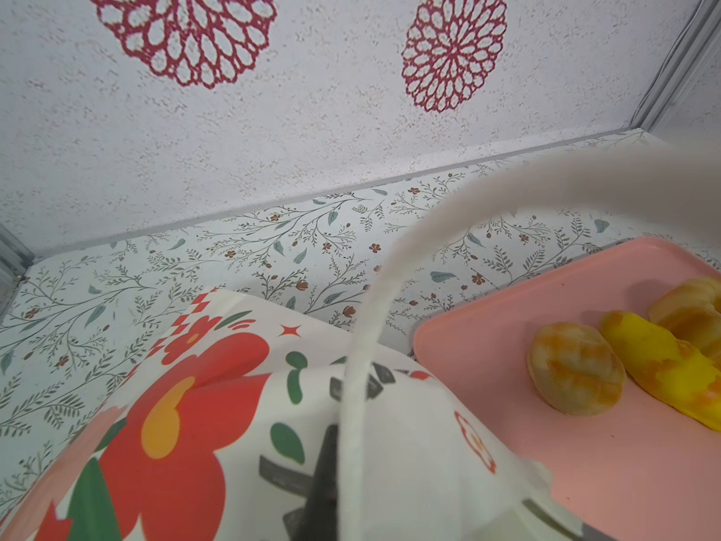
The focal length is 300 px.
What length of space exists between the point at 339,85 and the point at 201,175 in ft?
0.837

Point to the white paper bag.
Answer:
[201,398]

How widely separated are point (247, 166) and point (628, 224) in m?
0.588

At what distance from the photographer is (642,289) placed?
0.381 meters

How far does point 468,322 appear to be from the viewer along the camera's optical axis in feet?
1.160

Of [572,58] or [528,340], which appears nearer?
[528,340]

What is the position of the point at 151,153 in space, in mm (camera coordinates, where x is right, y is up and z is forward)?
(-311, 164, 435)

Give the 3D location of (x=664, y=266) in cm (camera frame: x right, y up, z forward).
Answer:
(38.4, 0.5, 40.3)

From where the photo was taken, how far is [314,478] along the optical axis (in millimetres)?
72

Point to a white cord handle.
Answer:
[361,374]

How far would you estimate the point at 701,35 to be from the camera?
0.553 metres

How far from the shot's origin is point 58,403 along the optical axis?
12.09 inches

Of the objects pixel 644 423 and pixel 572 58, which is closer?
pixel 644 423

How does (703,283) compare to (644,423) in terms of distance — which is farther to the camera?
(703,283)

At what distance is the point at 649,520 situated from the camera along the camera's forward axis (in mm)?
245

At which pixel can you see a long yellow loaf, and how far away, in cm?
[683, 374], 28.0 cm

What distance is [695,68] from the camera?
579mm

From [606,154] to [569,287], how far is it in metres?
0.282

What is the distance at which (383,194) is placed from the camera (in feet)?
1.707

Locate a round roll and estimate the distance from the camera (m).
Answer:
[574, 370], 0.276 m
